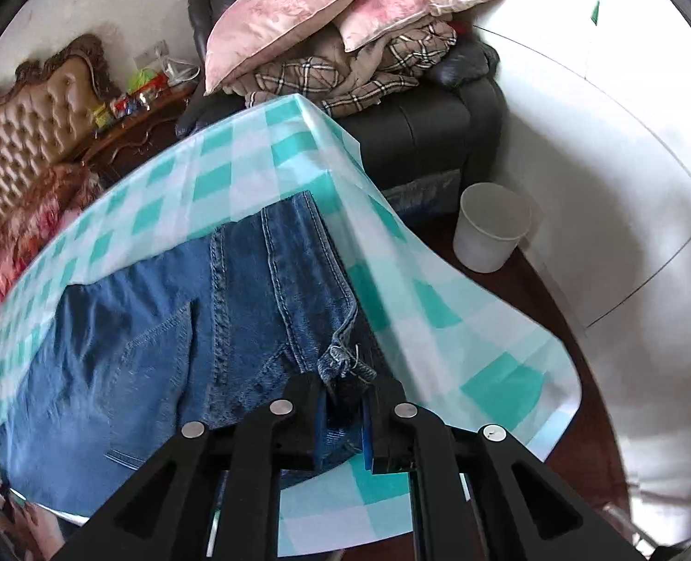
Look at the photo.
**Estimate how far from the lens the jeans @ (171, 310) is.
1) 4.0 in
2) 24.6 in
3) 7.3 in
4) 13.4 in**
3

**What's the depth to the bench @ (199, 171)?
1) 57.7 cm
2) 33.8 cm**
2

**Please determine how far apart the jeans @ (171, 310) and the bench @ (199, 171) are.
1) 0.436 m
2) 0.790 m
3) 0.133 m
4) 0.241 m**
4

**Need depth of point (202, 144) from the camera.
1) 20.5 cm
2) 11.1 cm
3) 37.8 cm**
3

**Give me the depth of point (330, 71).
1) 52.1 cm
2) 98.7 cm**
1

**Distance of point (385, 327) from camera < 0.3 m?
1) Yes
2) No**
1

